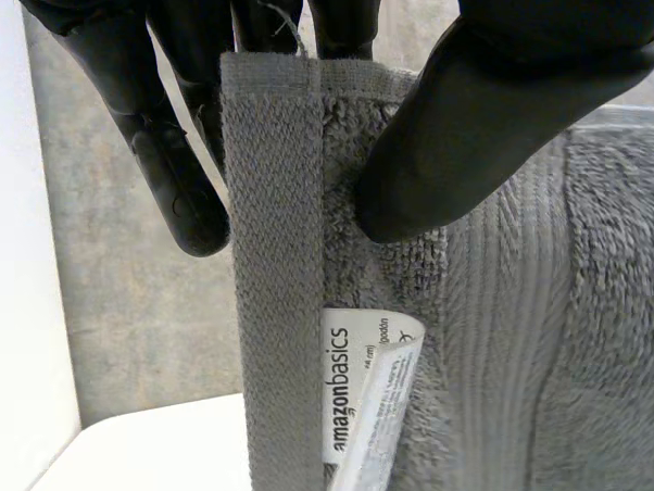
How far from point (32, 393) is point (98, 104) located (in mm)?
413

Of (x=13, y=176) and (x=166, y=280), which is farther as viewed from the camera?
(x=166, y=280)

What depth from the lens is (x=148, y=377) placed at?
0.66 metres

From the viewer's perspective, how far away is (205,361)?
2.226 feet

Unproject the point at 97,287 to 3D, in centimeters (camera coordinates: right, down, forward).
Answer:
(-35.0, 6.4, 64.7)

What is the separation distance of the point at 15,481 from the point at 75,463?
71mm

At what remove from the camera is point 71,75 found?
2.074 ft

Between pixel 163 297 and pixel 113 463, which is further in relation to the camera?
pixel 163 297

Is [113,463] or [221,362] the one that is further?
[221,362]

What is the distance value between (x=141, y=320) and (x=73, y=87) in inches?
14.43

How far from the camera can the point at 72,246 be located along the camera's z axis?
639 mm

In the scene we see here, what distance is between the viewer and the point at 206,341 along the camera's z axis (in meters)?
0.68

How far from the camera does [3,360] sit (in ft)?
1.55

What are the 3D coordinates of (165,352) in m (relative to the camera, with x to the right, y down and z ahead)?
(-0.253, 0.168, 0.667)

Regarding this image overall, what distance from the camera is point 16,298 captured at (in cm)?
51.2

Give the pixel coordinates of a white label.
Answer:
(366, 402)

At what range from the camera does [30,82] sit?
61.0cm

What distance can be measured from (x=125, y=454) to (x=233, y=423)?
137 mm
